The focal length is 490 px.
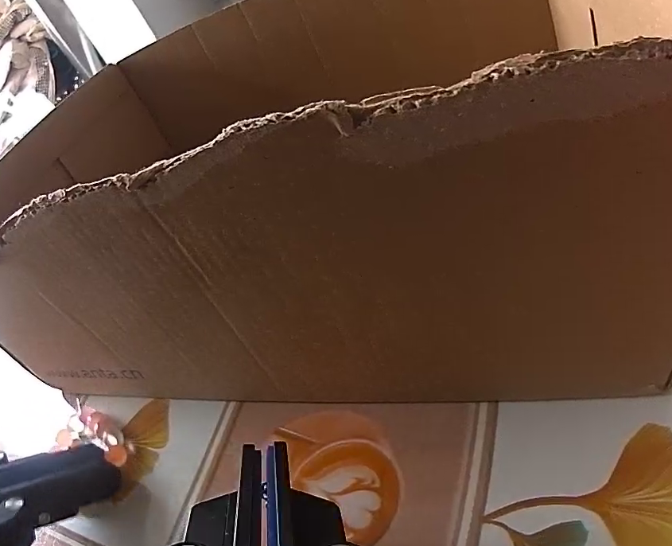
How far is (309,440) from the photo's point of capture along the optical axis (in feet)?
0.554

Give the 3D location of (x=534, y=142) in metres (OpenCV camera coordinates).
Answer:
(0.038, -0.026, 0.086)

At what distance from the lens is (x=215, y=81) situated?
322mm

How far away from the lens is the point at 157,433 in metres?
0.194

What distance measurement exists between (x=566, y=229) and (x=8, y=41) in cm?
231.6

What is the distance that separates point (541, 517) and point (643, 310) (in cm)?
6.6

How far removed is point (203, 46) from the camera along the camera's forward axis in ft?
0.999

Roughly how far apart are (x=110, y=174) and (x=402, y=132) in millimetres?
271

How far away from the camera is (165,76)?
12.71 inches

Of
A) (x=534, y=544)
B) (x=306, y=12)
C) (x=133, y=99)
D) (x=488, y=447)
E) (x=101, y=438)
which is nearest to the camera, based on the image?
(x=534, y=544)

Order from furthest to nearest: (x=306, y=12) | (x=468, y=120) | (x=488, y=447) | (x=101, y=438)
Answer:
(x=306, y=12), (x=101, y=438), (x=488, y=447), (x=468, y=120)

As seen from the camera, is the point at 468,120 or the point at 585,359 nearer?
the point at 468,120

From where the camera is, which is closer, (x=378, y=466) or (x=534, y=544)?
(x=534, y=544)

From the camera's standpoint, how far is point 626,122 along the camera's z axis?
78 millimetres

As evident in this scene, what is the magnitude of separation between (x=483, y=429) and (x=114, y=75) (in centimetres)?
33.2

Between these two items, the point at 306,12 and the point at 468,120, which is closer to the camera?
the point at 468,120

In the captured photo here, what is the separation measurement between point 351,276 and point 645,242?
0.240ft

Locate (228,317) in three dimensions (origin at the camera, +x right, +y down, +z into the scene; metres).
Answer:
(-0.033, 0.014, 0.148)

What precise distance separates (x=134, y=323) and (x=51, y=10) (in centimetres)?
199.9

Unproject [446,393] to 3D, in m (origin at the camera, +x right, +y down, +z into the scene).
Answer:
(0.037, 0.039, 0.156)

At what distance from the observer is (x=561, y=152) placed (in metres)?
0.086

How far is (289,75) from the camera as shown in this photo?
0.310 meters

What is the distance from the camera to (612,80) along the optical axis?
0.240ft
